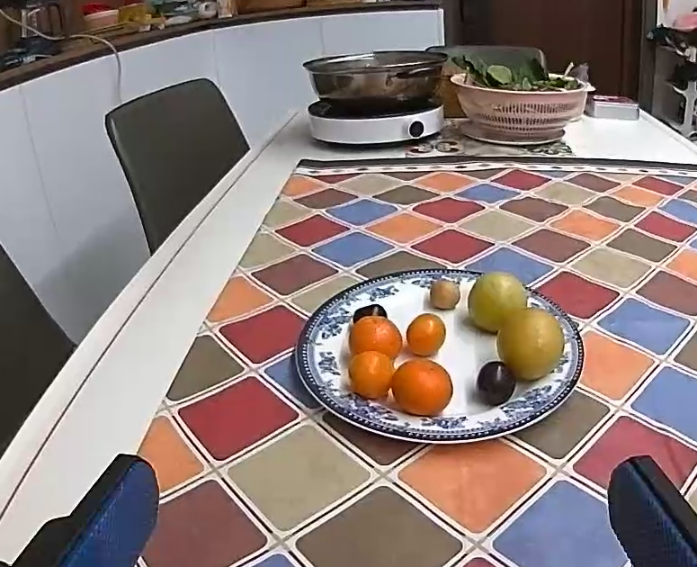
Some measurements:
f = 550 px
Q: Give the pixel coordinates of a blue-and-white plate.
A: <542, 403>
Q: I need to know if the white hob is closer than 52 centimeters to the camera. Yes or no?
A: No
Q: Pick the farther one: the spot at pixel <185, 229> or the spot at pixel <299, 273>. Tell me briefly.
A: The spot at pixel <185, 229>, by depth.
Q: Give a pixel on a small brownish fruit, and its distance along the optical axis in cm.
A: <444, 294>, 47.8 centimeters
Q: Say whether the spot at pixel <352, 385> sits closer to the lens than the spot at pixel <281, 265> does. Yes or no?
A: Yes
